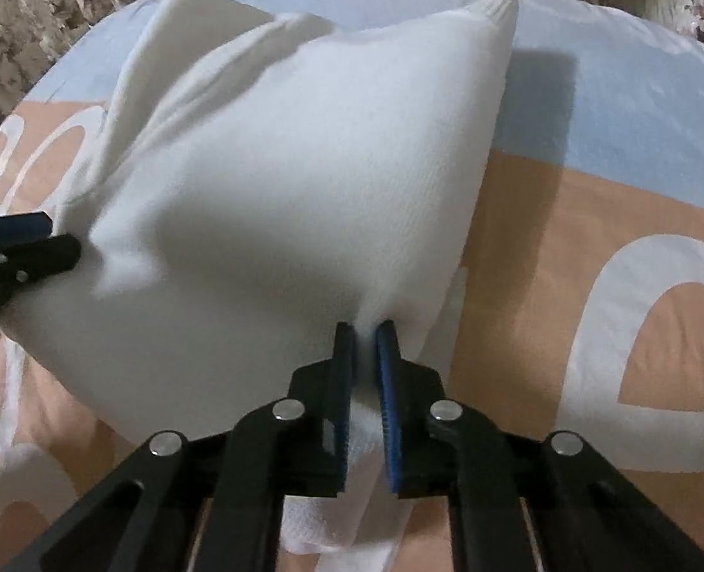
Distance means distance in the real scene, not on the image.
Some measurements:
Distance of the point at column 410, row 429 relative to the point at column 234, row 85? Tell me briefly. Looks like 16.9 cm.
Which is nearer to us in this shot, the point at column 410, row 429 or the point at column 234, row 85? Tell me briefly. The point at column 410, row 429 is closer.
Depth of the point at column 325, row 444 from the viewer? Tell me briefly. Somewhere near 7.4 cm.
Report the depth value at the point at column 186, row 65. Tell me briefly. The depth is 16.8 cm.
